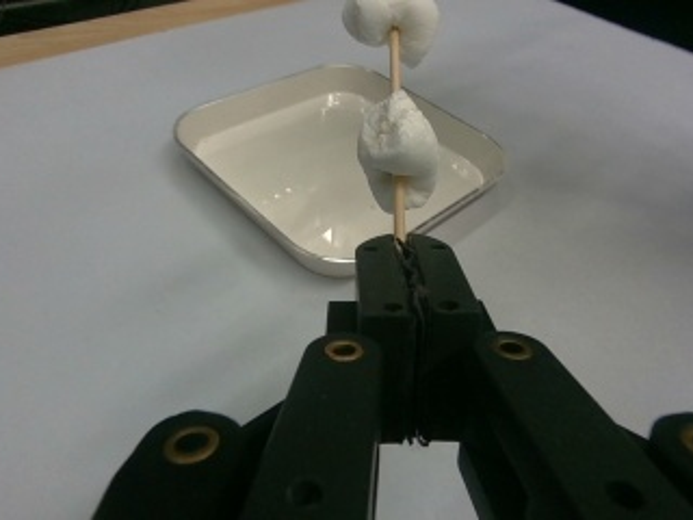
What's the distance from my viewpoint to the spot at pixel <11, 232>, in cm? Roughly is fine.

23

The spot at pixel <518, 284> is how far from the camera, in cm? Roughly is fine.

23

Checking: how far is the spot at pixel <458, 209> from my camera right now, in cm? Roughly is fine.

25

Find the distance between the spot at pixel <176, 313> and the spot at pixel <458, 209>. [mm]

150

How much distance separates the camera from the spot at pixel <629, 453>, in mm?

51

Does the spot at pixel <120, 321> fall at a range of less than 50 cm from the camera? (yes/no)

Yes

